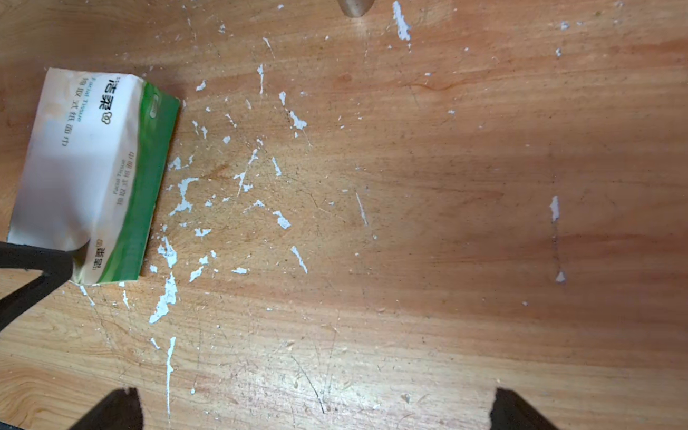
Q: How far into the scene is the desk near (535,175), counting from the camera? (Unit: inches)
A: 8.0
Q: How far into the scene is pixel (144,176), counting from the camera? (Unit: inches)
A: 9.9
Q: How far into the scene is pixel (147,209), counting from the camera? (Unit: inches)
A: 10.3
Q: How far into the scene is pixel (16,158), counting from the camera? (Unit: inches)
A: 12.8
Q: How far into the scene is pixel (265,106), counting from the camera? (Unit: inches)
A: 10.0
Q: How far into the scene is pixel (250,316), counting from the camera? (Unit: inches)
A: 9.4
